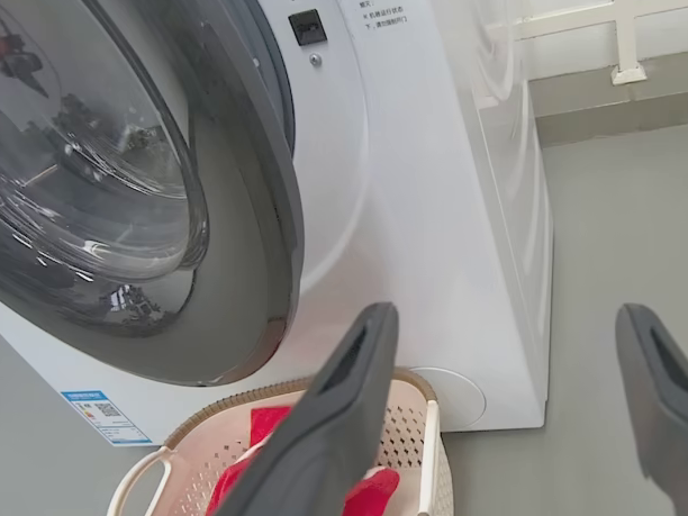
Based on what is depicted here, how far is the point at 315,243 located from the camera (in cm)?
52.8

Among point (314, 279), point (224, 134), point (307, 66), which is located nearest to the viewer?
point (224, 134)

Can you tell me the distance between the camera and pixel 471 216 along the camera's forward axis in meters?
0.44

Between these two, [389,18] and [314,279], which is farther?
[314,279]

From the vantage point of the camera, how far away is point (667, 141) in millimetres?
1026

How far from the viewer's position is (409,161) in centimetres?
43.0

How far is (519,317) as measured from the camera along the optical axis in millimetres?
515

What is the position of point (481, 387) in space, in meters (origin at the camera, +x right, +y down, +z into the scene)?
(0.140, 0.135, 0.557)

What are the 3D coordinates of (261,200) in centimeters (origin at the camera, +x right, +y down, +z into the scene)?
(-4.6, -3.3, 34.4)

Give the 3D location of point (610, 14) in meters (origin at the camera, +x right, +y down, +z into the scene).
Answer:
(0.567, -0.536, 1.112)

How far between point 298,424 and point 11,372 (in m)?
1.28

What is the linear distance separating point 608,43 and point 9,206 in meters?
1.19

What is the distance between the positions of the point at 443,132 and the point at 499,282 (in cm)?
14.6

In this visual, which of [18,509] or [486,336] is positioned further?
[18,509]

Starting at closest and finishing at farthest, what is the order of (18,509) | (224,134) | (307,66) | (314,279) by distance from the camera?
(224,134) < (307,66) < (314,279) < (18,509)

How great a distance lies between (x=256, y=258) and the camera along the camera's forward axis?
0.38 m

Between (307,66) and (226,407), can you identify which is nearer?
(307,66)

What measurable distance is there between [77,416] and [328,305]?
0.62 m

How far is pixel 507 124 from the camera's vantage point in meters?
0.56

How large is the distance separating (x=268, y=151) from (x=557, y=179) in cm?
87.1

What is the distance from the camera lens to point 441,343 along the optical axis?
53.7 cm

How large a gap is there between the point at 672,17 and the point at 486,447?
1125 mm

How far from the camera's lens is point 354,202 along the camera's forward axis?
481mm
